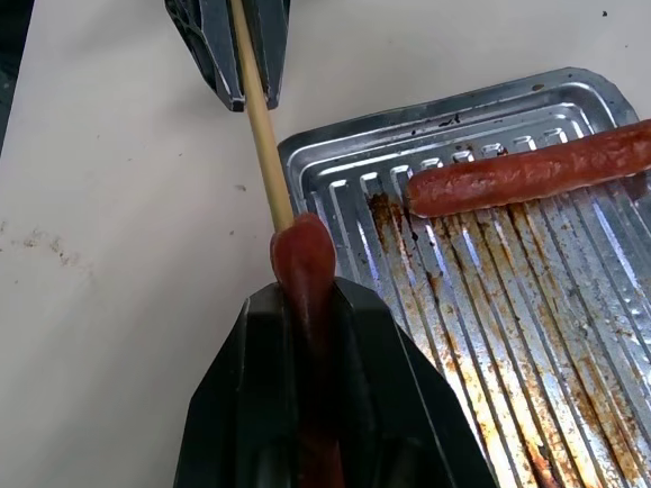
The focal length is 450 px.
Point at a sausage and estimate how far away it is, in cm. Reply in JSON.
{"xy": [603, 156], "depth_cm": 15.1}
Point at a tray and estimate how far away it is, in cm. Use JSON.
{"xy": [523, 299], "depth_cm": 15.7}
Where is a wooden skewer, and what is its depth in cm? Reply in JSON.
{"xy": [265, 144], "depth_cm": 10.2}
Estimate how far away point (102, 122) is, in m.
0.19
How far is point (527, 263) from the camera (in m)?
0.16
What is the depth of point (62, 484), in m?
0.15
